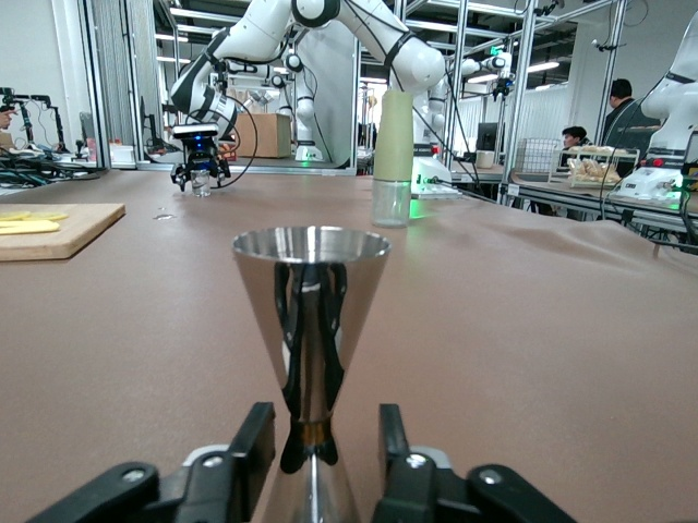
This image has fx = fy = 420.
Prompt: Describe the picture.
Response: A shiny metal jigger stands on a brown table in front of a gripper's black fingers, with white robot arms, a green-topped bottle, a cutting board and people in the lab behind it.

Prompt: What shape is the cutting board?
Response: The cutting board looks rectangular.

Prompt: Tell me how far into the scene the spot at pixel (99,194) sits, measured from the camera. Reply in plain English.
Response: 103.2 centimetres from the camera.

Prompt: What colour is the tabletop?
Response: The tabletop is brown.

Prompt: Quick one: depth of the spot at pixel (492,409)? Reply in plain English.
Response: 24.4 centimetres, roughly.

